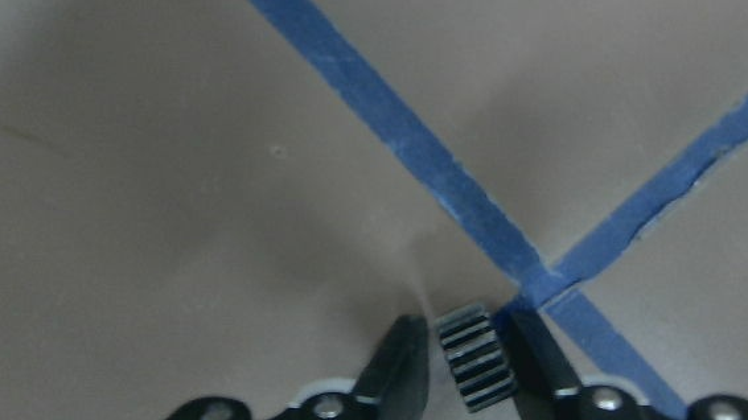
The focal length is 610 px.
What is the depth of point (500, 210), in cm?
14.8
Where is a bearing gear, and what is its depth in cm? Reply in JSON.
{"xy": [475, 359], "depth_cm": 14.0}
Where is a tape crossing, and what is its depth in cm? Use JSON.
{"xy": [539, 284], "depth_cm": 15.1}
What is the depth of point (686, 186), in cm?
15.0
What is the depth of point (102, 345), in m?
0.146
